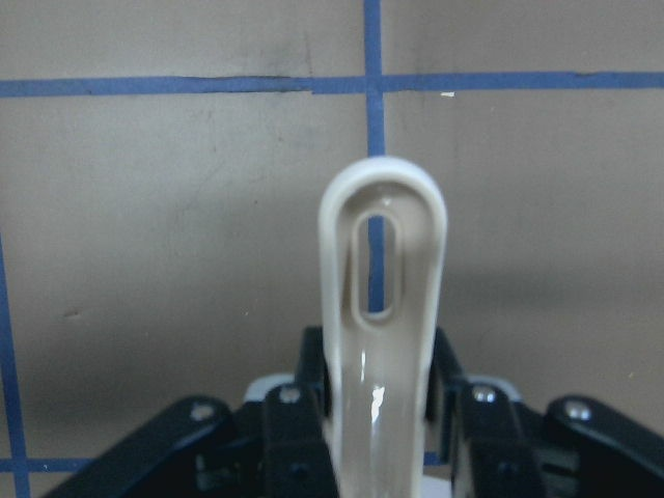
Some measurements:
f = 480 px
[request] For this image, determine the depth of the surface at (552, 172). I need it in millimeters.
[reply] Approximately 315 millimetres.
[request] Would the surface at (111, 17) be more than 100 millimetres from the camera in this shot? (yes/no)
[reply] Yes.
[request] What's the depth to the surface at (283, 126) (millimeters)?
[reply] 316 millimetres from the camera.
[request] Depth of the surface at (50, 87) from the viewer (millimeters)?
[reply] That's 314 millimetres.
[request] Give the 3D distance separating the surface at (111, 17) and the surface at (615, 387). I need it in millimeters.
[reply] Close to 420 millimetres.
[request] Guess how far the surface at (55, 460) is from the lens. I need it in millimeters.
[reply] Close to 334 millimetres.
